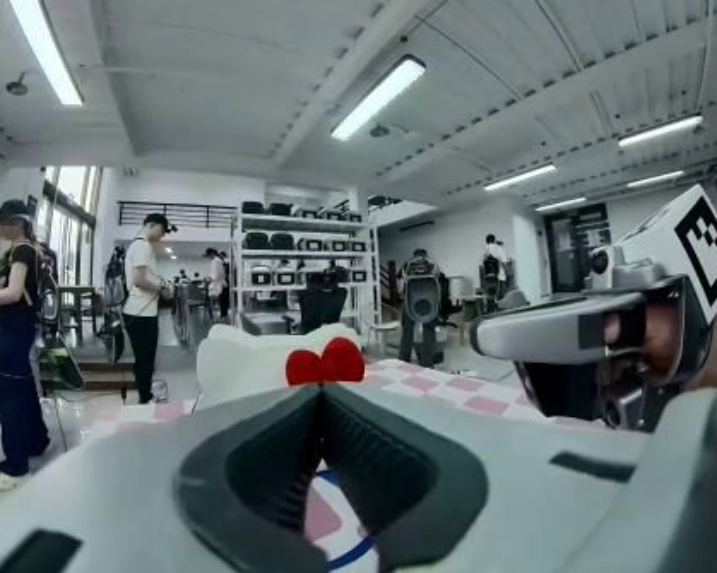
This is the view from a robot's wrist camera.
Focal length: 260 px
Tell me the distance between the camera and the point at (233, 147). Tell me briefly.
Somewhere near 2.9 meters.
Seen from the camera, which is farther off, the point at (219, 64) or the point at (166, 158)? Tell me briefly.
Farther: the point at (166, 158)
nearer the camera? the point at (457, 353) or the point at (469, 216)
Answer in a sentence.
The closer one is the point at (457, 353).
